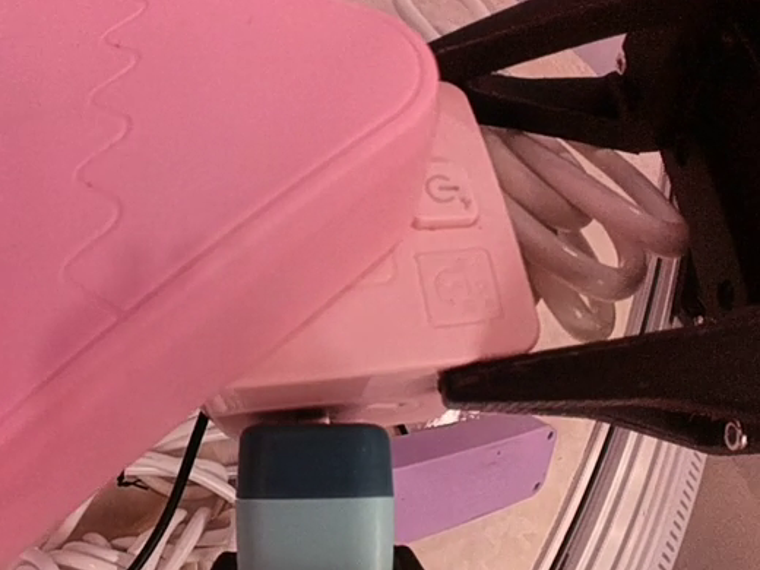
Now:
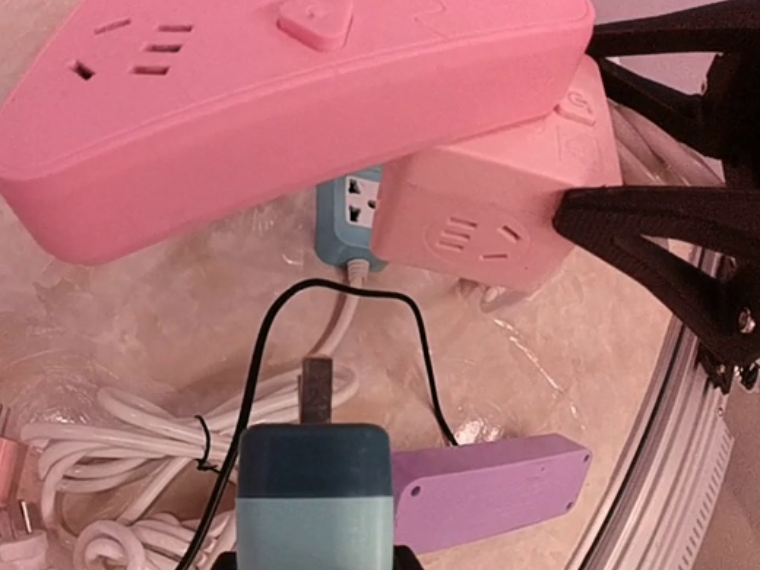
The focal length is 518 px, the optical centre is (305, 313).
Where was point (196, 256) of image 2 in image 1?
hidden
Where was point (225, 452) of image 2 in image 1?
[143, 466]
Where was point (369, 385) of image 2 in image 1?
hidden
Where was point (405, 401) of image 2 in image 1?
hidden
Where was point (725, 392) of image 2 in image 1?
hidden
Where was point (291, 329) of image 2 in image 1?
hidden
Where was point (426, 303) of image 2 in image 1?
hidden
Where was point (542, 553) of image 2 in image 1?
[516, 536]
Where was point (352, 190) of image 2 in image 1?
hidden
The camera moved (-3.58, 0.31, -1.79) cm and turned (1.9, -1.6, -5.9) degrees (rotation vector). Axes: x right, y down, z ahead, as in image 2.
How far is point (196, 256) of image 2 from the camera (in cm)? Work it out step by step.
Match in image 1: hidden, so can't triangulate
Depth by eye: about 29.7 cm
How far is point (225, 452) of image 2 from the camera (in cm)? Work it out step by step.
Match in image 1: (143, 466)
Lens distortion: too large to triangulate
Depth by eye: about 23.4 cm
